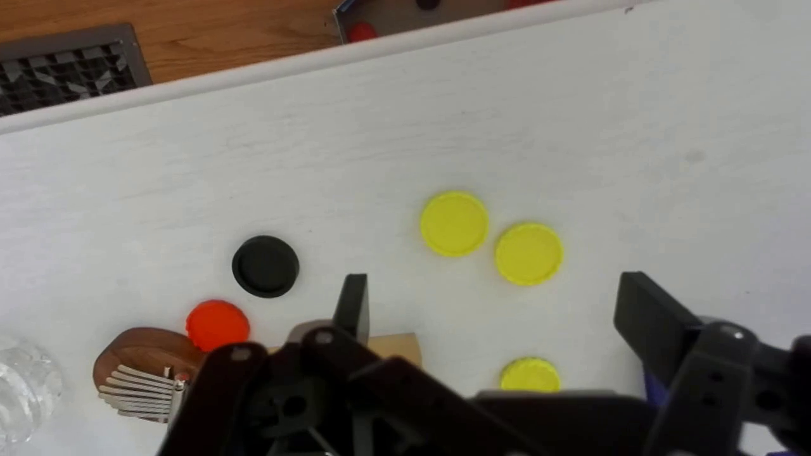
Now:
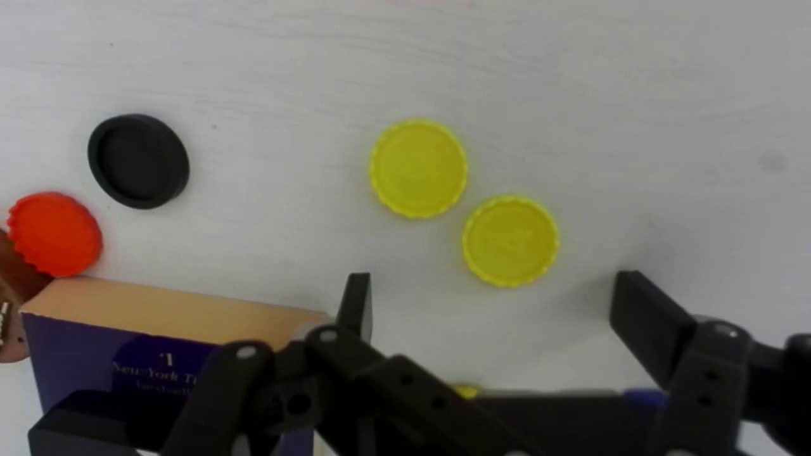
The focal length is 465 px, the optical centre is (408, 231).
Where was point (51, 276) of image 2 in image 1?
hidden
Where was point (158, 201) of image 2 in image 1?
[285, 289]
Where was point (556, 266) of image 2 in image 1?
[566, 261]
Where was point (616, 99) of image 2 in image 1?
[575, 145]
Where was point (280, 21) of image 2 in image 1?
[339, 155]
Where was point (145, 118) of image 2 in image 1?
[263, 237]
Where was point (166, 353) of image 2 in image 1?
hidden
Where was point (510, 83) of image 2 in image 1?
[501, 154]
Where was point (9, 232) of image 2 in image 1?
[187, 334]
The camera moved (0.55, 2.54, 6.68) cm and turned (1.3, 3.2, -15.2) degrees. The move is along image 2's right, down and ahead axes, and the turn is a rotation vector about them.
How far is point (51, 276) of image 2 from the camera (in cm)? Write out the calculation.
Match in image 1: hidden, so can't triangulate
Depth by eye ~ 17.9 cm
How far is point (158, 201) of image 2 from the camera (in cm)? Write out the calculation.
Match in image 1: (285, 289)
Lens distortion: small
With the camera's turn undone = (285, 289) rotated by (-1.3, -3.2, 15.2) degrees = (244, 262)
Disparity in x = 244 - 158 = 86 px
Pixels from centre = 244 - 408 = -164 px
Depth = (focal length * move right - pixels from centre * move ahead) / disparity = (465 * 0.55 - (-164) * 6.68) / 86 = (255.75 - (-1095.52)) / 86 = 1351.27 / 86 = 15.7 cm
